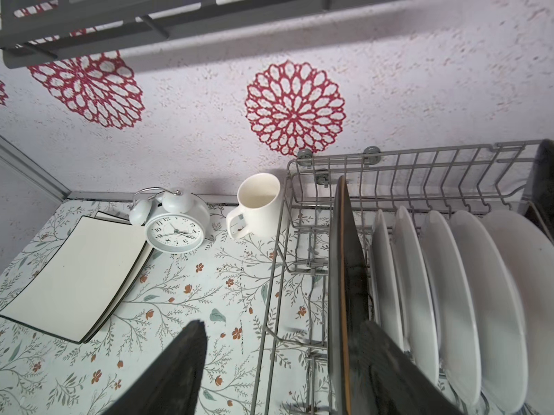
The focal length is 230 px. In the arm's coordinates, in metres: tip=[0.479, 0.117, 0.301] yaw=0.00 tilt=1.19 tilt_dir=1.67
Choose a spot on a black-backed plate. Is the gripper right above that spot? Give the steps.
Black-backed plate: at (345, 251)
Spot straight below the gripper: (330, 393)
Offset right in the image ≈ 0.035 m
Offset up in the image ≈ 0.077 m
Image right, in the arm's axes = (cos(yaw), sin(yaw)) = (cos(0.00), sin(0.00)) = (1.000, 0.000)
Image up, in the arm's axes = (-sin(yaw), cos(yaw)) = (0.000, 1.000)
Move = offset right * image right + offset up * image up = 0.035 * (1.000, 0.000) + 0.077 * (0.000, 1.000) = (0.035, 0.077) m
New position = tip + move = (0.479, 0.117) + (0.035, 0.077) = (0.514, 0.194) m
Distance to move = sqrt(0.035^2 + 0.077^2) = 0.085 m
Lined up (within 0.02 m)? 0.085 >= 0.02, so no
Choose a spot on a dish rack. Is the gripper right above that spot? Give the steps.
Dish rack: at (402, 155)
Spot straight below the gripper: (330, 393)
Offset right in the image ≈ 0.170 m
Offset up in the image ≈ 0.312 m
Image right, in the arm's axes = (cos(yaw), sin(yaw)) = (cos(0.00), sin(0.00)) = (1.000, 0.000)
Image up, in the arm's axes = (-sin(yaw), cos(yaw)) = (0.000, 1.000)
Move = offset right * image right + offset up * image up = 0.170 * (1.000, 0.000) + 0.312 * (0.000, 1.000) = (0.170, 0.312) m
New position = tip + move = (0.479, 0.117) + (0.170, 0.312) = (0.649, 0.429) m
Distance to move = sqrt(0.170^2 + 0.312^2) = 0.355 m
Lined up (within 0.02 m)? 0.355 >= 0.02, so no
